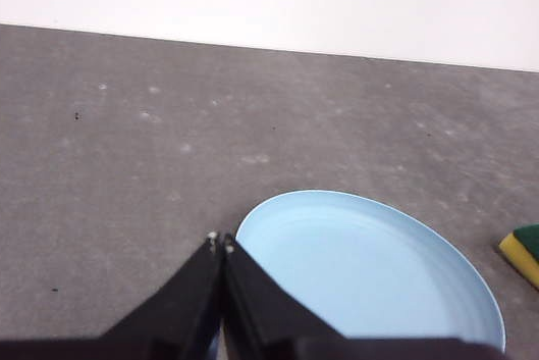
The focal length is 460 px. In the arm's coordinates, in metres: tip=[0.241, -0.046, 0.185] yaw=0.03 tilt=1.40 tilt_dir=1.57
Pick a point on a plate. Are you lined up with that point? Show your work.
Plate: pixel (376, 268)
Going straight down, the gripper lands: below the image
Gap right in the image ≈ 0.156 m
Gap up in the image ≈ 0.192 m
Image right, in the arm's axes = (cos(yaw), sin(yaw)) = (cos(0.03), sin(0.03)) = (1.000, 0.030)
Image up, in the arm's axes = (-sin(yaw), cos(yaw)) = (-0.030, 1.000)
Move = gap right · image right + gap up · image up = 0.156 · (1.000, 0.030) + 0.192 · (-0.030, 1.000) = (0.150, 0.197) m
New position = tip + move = (0.241, -0.046) + (0.150, 0.197) = (0.391, 0.151) m
Length of the move = √(0.150² + 0.197²) = 0.248 m
Lined up (within 0.02 m)? 0.248 ≥ 0.02, so no
